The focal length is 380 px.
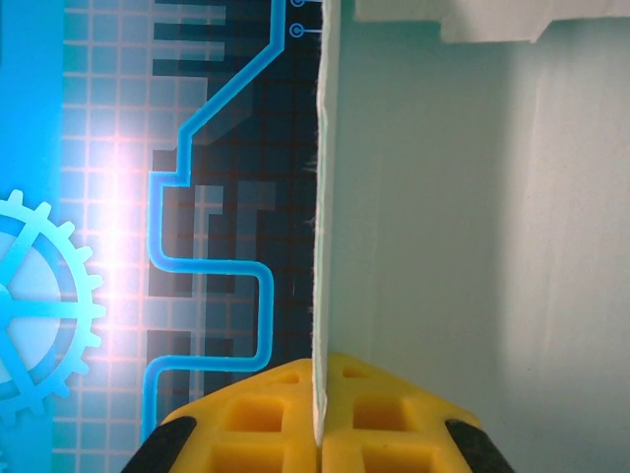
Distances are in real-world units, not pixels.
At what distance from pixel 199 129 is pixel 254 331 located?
250mm

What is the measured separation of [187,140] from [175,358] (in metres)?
0.262

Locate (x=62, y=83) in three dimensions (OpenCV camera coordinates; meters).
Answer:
(-0.303, -0.183, 0.454)

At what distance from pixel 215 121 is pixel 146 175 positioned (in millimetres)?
105

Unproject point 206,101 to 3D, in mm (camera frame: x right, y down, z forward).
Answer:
(-130, -161, 457)

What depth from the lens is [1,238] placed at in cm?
45.6

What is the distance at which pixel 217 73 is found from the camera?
0.456 m

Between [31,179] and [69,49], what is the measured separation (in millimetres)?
162

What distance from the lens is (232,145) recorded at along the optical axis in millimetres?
457

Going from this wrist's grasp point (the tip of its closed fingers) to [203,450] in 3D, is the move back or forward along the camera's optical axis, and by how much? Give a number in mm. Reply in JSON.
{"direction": "back", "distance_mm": 39}

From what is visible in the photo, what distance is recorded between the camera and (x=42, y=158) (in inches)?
17.92

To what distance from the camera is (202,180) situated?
1.502 ft

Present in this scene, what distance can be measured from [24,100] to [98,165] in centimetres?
11.7

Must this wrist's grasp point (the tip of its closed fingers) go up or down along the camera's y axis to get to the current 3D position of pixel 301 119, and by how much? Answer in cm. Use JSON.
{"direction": "up", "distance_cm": 17.3}

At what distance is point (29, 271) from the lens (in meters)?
0.457

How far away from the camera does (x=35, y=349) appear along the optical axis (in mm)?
458

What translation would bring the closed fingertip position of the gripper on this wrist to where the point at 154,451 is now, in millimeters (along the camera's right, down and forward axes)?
(-24, -3, -39)

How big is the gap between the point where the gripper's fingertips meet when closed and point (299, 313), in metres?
0.370

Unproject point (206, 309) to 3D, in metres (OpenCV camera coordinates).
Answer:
(-0.130, 0.088, 0.459)

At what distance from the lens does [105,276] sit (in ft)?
1.505

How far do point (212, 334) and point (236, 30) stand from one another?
36.6cm

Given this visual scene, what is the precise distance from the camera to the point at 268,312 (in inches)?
18.05
